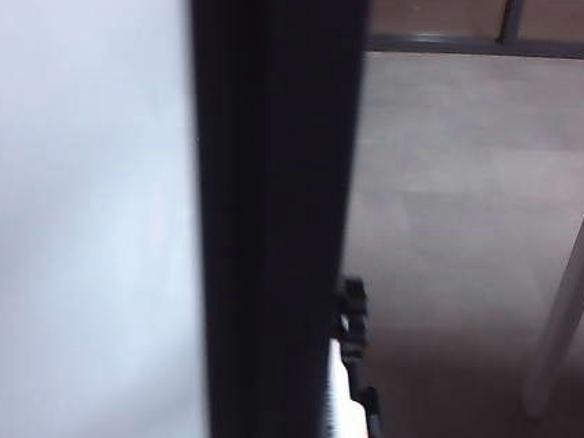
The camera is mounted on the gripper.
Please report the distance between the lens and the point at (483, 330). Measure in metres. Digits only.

1.423

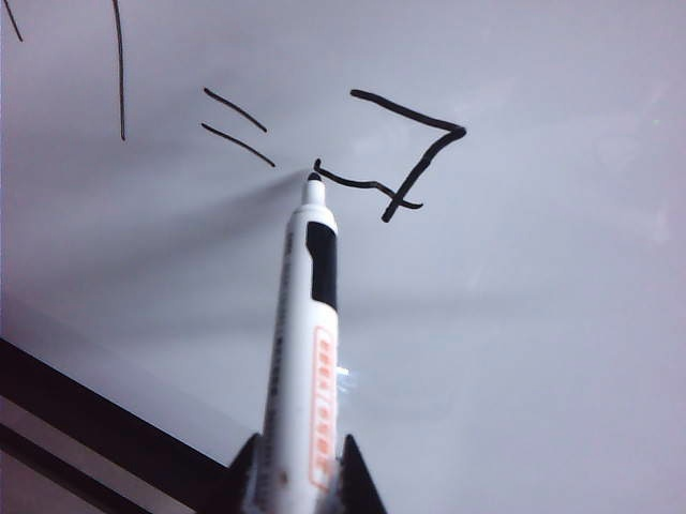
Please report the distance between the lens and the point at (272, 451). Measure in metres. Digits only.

0.086

